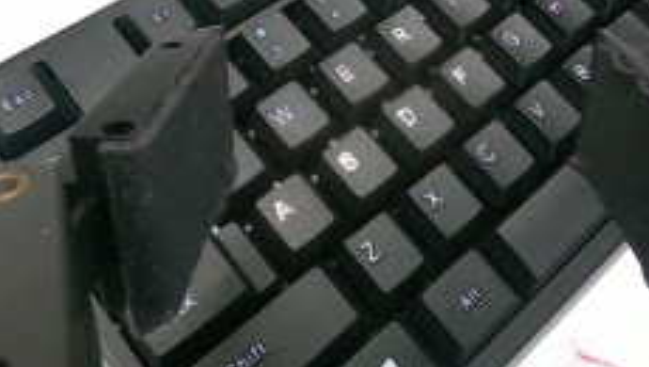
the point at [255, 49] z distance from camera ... 0.150 metres
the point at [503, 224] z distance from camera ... 0.139 metres
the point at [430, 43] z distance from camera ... 0.154 metres
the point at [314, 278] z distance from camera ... 0.132 metres
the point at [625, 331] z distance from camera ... 0.151 metres
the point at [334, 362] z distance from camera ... 0.130 metres
